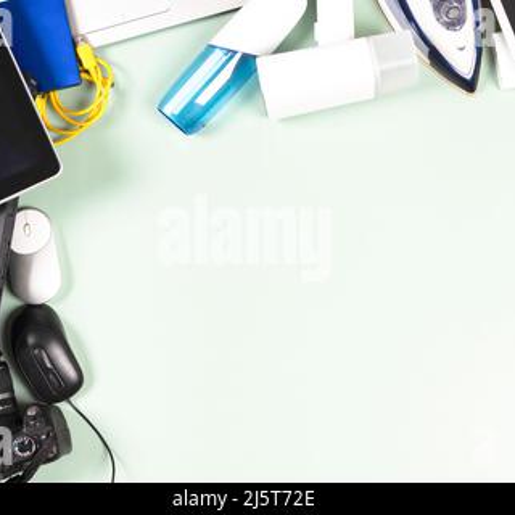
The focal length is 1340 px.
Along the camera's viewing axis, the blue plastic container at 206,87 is 146 cm out.
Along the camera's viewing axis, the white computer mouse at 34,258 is 145 cm out.
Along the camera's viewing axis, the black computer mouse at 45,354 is 143 cm out.
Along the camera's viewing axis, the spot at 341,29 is 145 cm out.
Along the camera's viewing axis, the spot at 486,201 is 151 cm out.
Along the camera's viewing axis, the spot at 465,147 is 150 cm out.
